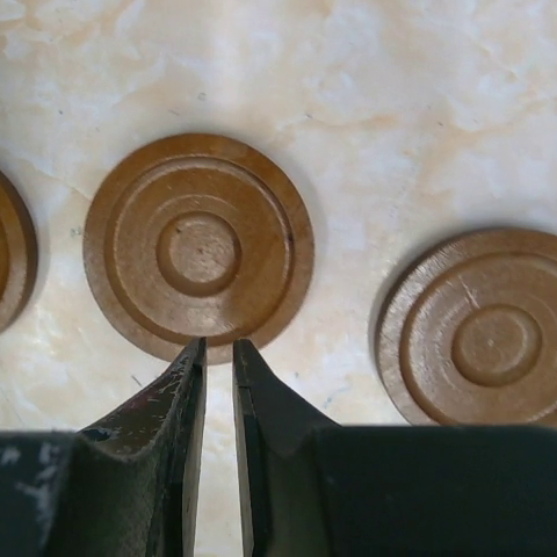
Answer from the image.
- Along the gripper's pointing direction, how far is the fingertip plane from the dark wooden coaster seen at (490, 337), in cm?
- 3.5cm
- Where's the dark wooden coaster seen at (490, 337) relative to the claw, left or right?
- right
